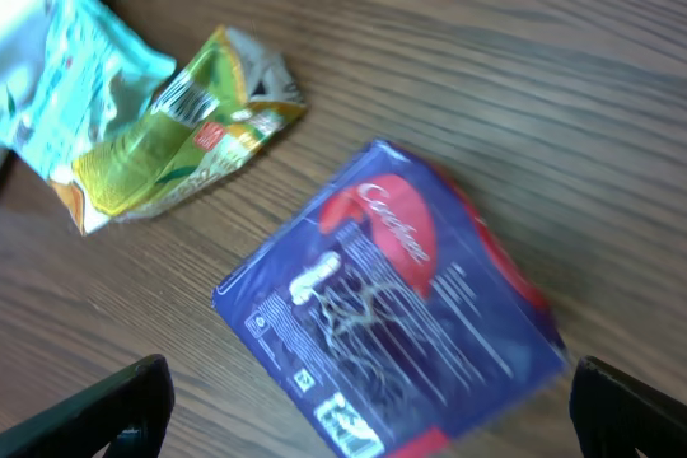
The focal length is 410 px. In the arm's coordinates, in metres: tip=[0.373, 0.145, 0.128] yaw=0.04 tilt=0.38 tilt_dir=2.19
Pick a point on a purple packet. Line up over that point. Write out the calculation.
Purple packet: pixel (386, 312)
Spot straight below the gripper: (410, 289)
Error right in the image ≈ -0.010 m
Error up in the image ≈ -0.010 m
Image right, in the arm's axes = (cos(yaw), sin(yaw)) = (cos(0.04), sin(0.04)) = (0.999, 0.040)
Image up, in the arm's axes = (-sin(yaw), cos(yaw)) = (-0.040, 0.999)
Move = error right × image right + error up × image up = -0.010 × (0.999, 0.040) + (-0.010) × (-0.040, 0.999) = (-0.010, -0.010) m
New position = tip + move = (0.373, 0.145) + (-0.010, -0.010) = (0.363, 0.135) m
Length of the move = √((-0.010)² + (-0.010)²) = 0.014 m
Lined up before the move (within 0.02 m)? 0.014 < 0.02, so yes
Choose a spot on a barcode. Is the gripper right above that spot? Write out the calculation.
Barcode: pixel (354, 437)
Spot straight below the gripper: (410, 289)
Error right in the image ≈ -0.024 m
Error up in the image ≈ -0.070 m
Image right, in the arm's axes = (cos(yaw), sin(yaw)) = (cos(0.04), sin(0.04)) = (0.999, 0.040)
Image up, in the arm's axes = (-sin(yaw), cos(yaw)) = (-0.040, 0.999)
Move = error right × image right + error up × image up = -0.024 × (0.999, 0.040) + (-0.070) × (-0.040, 0.999) = (-0.021, -0.071) m
New position = tip + move = (0.373, 0.145) + (-0.021, -0.071) = (0.352, 0.074) m
Length of the move = √((-0.021)² + (-0.071)²) = 0.074 m
Lined up (within 0.02 m)? 0.074 ≥ 0.02, so no
